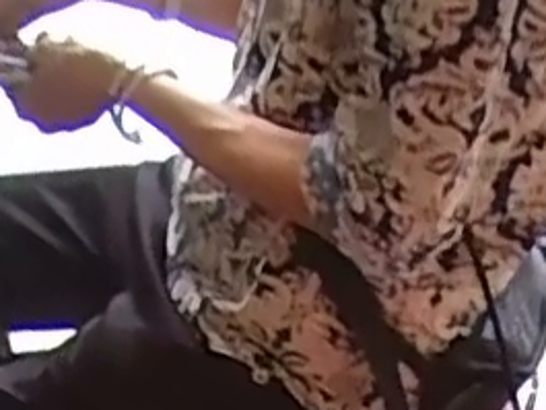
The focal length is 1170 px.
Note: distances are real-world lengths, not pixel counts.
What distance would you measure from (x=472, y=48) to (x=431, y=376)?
0.263 metres

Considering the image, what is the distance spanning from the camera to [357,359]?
0.807m

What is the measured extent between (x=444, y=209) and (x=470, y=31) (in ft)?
0.351

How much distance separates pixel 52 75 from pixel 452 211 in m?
0.326

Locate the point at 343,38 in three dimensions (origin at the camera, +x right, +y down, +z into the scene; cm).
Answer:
(4.3, -10.3, 72.6)

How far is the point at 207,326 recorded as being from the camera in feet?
2.786

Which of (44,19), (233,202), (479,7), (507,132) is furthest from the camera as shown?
(44,19)

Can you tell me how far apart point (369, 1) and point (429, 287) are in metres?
0.215

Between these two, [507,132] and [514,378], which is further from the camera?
[514,378]

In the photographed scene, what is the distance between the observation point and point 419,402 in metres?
0.839

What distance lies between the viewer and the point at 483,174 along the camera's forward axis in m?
0.727

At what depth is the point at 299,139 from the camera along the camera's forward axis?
2.428ft

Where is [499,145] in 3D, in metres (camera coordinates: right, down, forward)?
(0.140, -0.037, 0.725)

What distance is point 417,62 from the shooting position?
2.169 ft

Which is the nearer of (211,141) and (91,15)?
(211,141)

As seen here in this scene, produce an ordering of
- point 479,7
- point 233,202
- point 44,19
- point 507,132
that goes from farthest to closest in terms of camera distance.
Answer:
point 44,19 > point 233,202 > point 507,132 > point 479,7

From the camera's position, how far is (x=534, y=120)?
0.759m

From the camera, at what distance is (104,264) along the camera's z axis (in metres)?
1.057

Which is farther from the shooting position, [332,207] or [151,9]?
[151,9]

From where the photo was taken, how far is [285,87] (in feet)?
2.535

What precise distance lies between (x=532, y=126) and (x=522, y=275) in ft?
0.488

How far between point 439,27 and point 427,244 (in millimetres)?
132

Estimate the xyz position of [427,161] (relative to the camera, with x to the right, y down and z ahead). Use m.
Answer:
(0.088, -0.025, 0.669)
